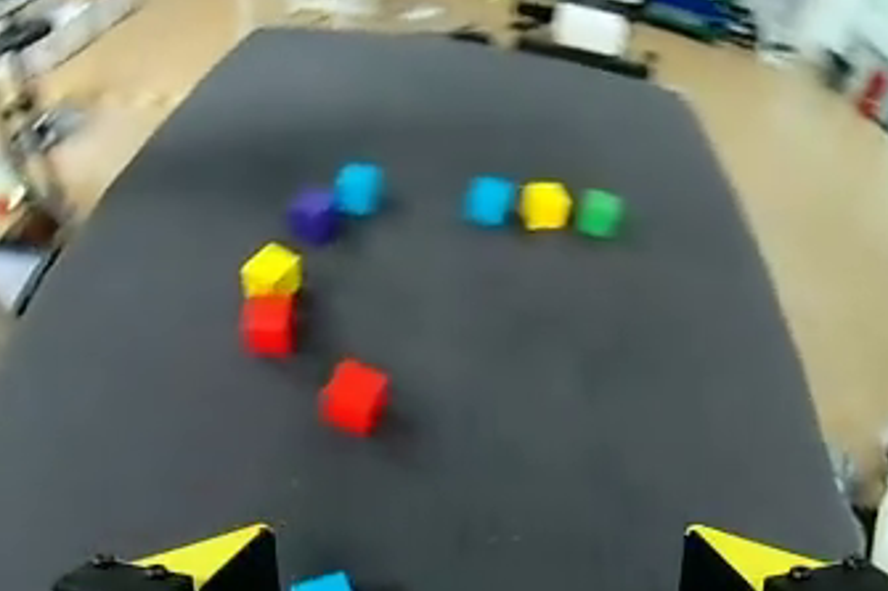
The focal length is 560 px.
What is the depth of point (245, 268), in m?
0.375
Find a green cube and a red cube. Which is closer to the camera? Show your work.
Green cube: pixel (603, 210), depth ≈ 50.3 cm
Red cube: pixel (356, 396), depth ≈ 33.0 cm
Depths: 33.0 < 50.3
Closer: red cube
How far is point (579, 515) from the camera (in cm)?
34.2
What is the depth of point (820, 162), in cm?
261.6
